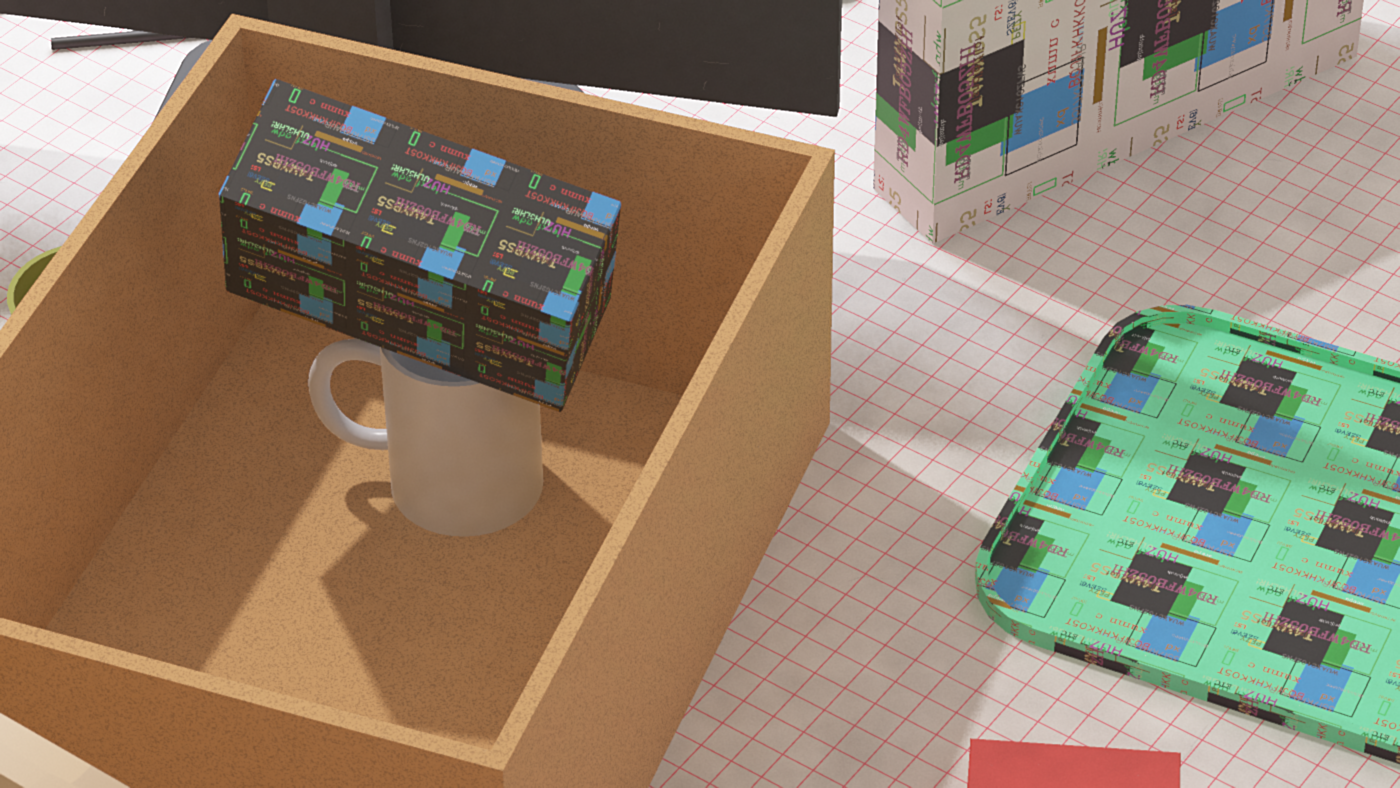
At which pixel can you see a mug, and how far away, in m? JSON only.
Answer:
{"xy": [442, 441], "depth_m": 1.859}

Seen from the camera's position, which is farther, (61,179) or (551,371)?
(61,179)

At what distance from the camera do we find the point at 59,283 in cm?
178.5

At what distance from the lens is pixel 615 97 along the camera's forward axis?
214.4 cm

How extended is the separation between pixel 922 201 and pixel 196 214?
1.222 ft

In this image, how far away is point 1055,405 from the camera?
1.97m

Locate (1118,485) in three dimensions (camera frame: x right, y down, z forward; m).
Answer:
(0.197, 0.043, 1.922)

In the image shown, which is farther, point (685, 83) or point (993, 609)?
point (685, 83)

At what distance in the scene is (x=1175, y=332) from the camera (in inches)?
78.77

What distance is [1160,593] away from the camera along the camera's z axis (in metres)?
1.87

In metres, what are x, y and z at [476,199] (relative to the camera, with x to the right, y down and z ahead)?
(-0.097, -0.085, 1.775)

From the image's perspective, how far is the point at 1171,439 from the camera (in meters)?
1.95

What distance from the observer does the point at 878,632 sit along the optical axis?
6.091ft

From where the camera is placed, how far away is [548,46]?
79.39 inches

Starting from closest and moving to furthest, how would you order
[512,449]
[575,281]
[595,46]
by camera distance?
[575,281], [512,449], [595,46]

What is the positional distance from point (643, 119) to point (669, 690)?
267mm

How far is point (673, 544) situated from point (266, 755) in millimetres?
215

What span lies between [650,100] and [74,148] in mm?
301
